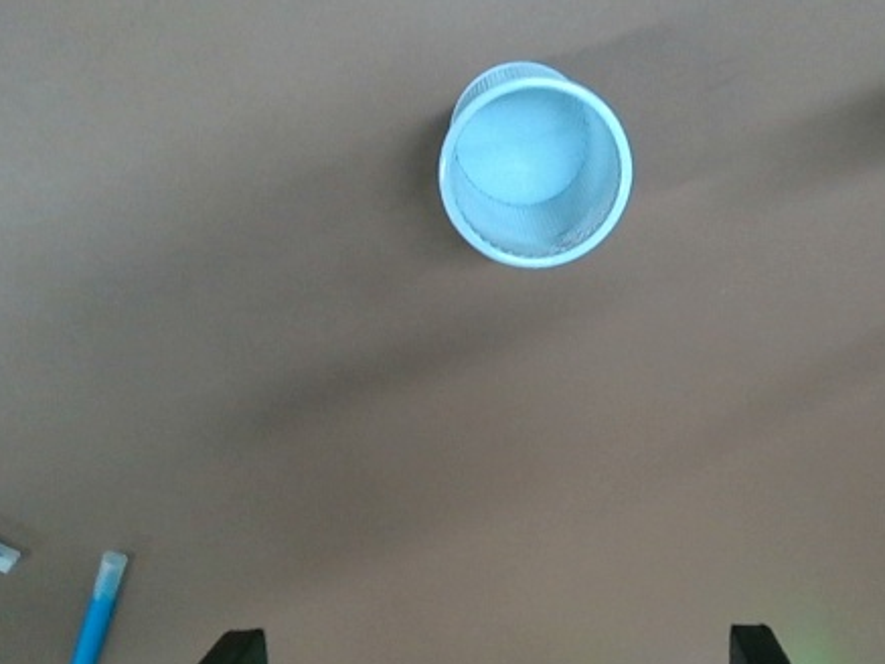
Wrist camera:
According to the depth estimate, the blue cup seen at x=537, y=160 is forty-five centimetres from the camera.
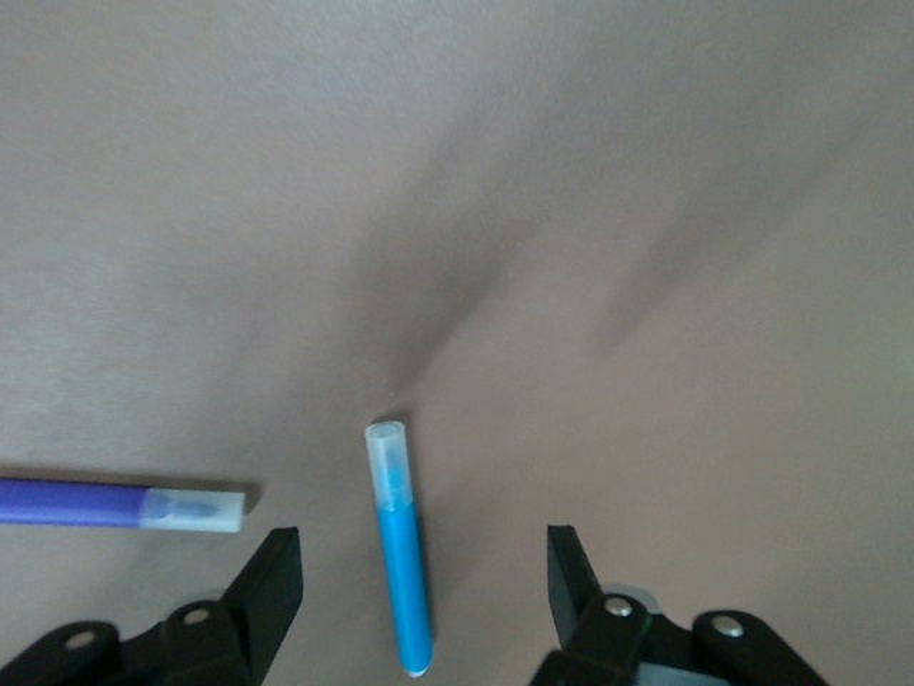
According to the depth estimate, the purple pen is twenty centimetres from the camera.
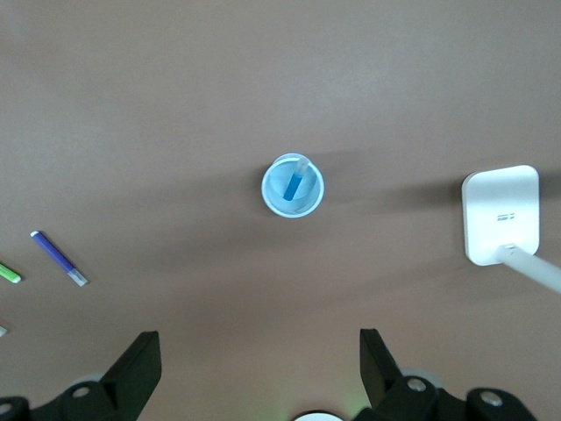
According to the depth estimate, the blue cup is fifty-four centimetres from the camera.
